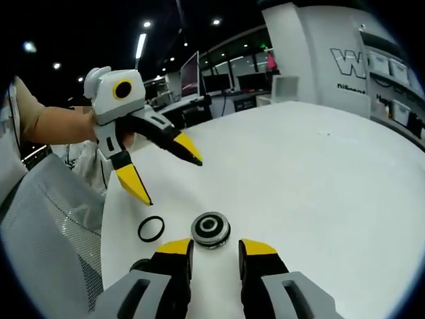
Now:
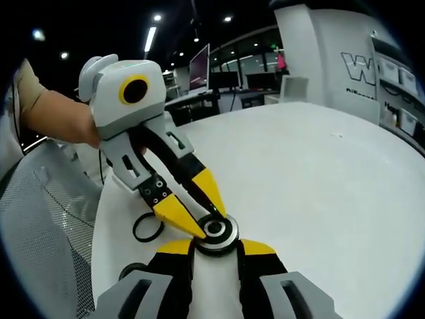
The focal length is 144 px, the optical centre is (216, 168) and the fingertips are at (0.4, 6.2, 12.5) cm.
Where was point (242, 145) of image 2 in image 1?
[234, 149]
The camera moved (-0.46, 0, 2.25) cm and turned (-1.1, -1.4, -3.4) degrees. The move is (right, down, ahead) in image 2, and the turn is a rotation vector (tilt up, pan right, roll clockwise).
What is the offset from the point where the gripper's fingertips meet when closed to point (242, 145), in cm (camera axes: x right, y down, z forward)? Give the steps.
Same point in image 1: (234, 149)
Lens distortion: small
Corrected for the turn = (234, 149) rotated by (1.1, 1.4, 3.4) degrees = (239, 147)
Parallax in x = 239 − 242 = -3 px, too small to triangulate
Estimated depth ≈ 30.6 cm
Right of the camera = (x − centre x) × depth / focal length = (242 − 216) × 30.6 / 144 = 5.5 cm
Down from the camera = (y − centre y) × depth / focal length = (145 − 168) × 30.6 / 144 = -4.9 cm
Offset = (right, down, depth) − fingertips = (5.5, -4.9, 30.6) − (0.4, 6.2, 12.5) = (5.1, -11.1, 18.1) cm
Would the fingertips close on that exact spot? no
